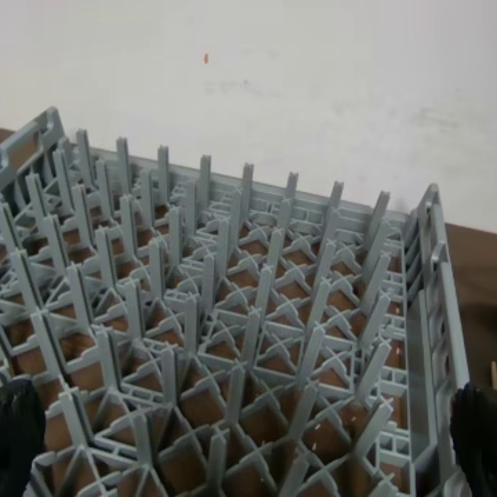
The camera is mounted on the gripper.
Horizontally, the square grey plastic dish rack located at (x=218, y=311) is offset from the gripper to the left.
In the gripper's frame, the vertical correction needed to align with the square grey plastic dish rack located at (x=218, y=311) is 0.183 meters down.
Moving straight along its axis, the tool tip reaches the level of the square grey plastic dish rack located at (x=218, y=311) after 0.309 meters.
